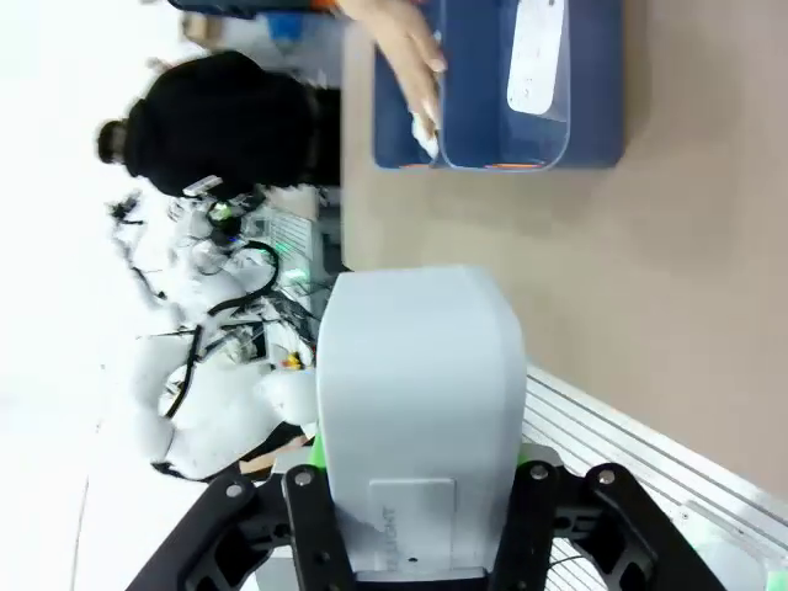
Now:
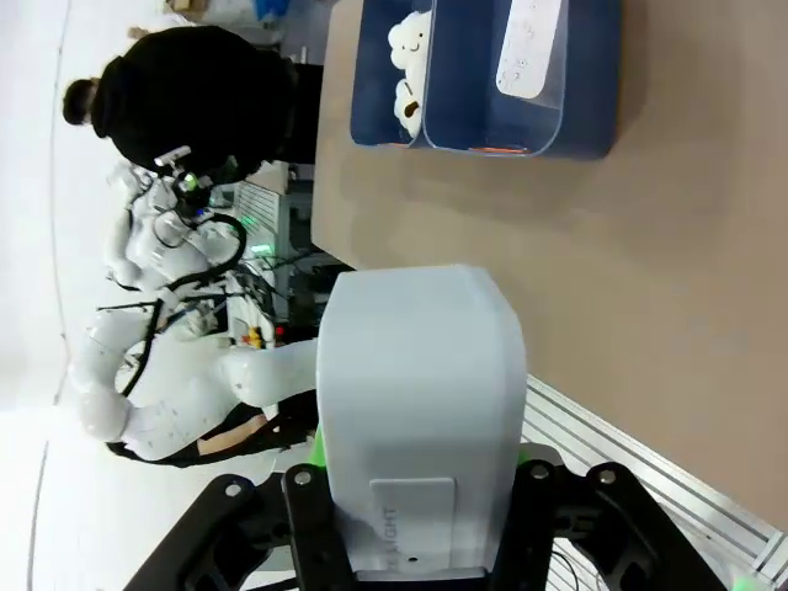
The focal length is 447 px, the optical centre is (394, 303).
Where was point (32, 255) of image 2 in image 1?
[66, 289]
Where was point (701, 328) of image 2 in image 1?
[717, 324]
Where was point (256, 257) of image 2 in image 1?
[292, 284]
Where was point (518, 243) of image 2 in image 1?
[540, 254]
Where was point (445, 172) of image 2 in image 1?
[466, 190]
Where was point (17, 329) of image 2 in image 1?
[54, 361]
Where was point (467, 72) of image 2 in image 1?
[479, 92]
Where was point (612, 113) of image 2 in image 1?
[619, 122]
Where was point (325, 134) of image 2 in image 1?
[350, 159]
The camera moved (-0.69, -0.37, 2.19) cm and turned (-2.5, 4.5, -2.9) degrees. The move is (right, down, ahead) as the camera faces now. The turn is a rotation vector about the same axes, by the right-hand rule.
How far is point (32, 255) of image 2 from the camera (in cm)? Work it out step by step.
Same point in image 1: (66, 289)
Lens distortion: too large to triangulate
Depth ≈ 349.0 cm
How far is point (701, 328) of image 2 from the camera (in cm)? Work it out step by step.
Same point in image 1: (717, 324)
Lens distortion: too large to triangulate
Depth ≈ 31.9 cm
